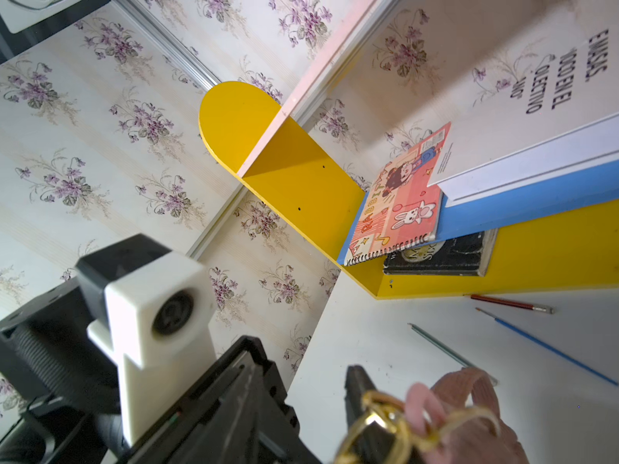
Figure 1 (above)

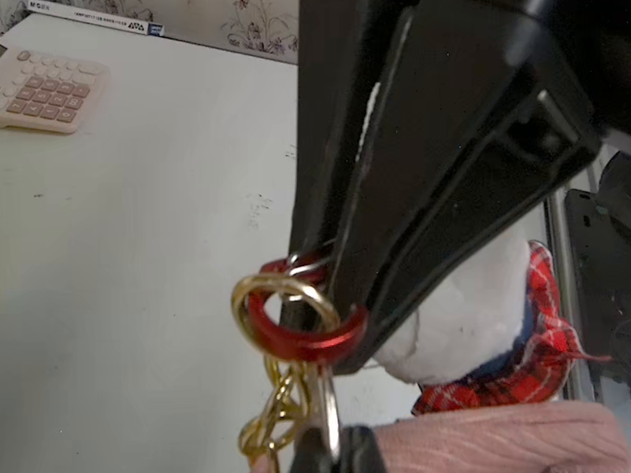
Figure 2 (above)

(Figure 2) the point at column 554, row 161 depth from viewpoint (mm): 112
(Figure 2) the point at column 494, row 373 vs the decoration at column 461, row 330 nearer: decoration at column 461, row 330
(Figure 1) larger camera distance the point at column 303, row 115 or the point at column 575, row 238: point at column 303, row 115
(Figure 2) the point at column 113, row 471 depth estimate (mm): 379
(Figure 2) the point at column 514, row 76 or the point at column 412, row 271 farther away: point at column 412, row 271
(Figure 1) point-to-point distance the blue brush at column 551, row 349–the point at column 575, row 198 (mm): 174
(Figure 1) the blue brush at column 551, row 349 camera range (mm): 323
